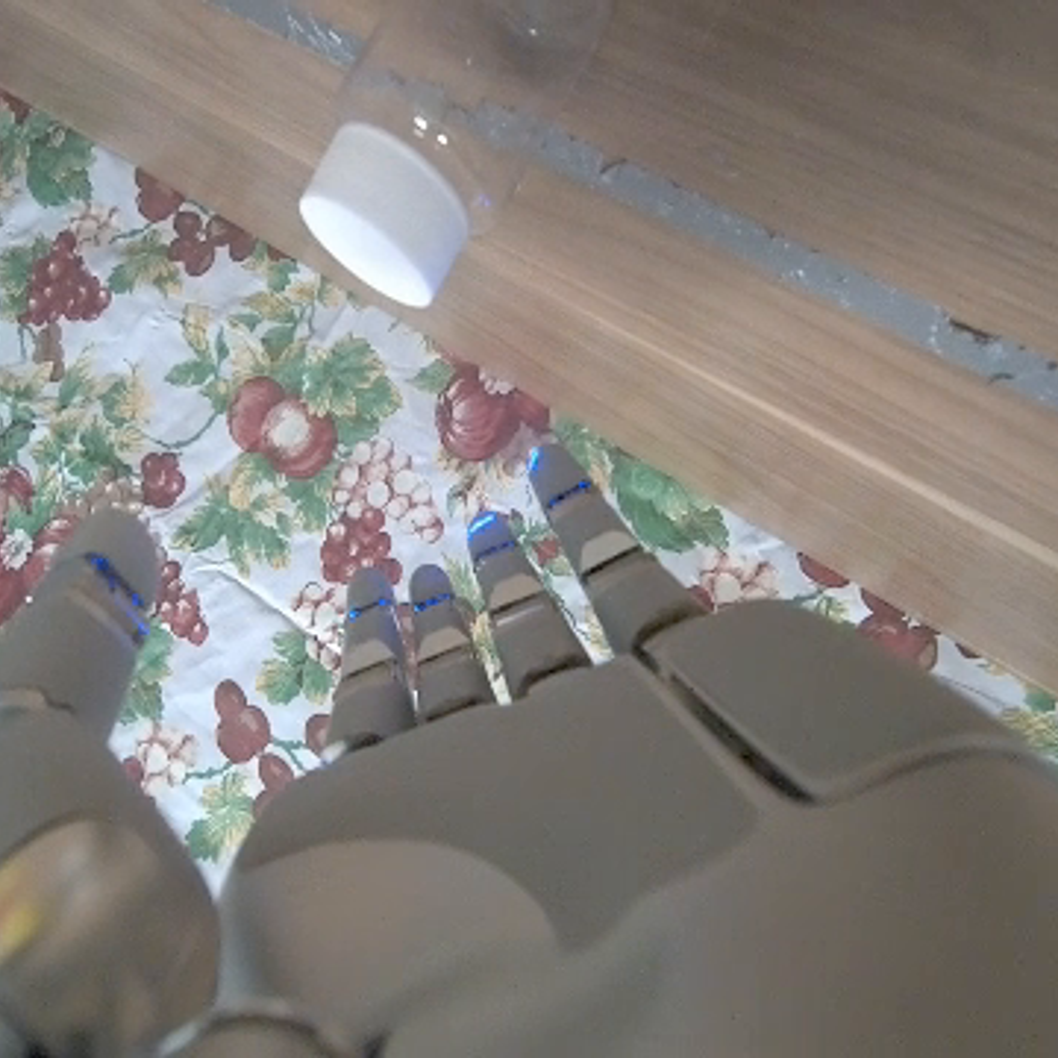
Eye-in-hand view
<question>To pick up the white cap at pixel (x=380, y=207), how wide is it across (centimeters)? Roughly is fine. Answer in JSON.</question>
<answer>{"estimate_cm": 4}</answer>
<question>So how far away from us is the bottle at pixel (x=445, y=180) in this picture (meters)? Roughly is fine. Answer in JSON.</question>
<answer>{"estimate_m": 0.14}</answer>
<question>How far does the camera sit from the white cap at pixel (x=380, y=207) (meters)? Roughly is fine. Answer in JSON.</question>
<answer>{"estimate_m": 0.14}</answer>
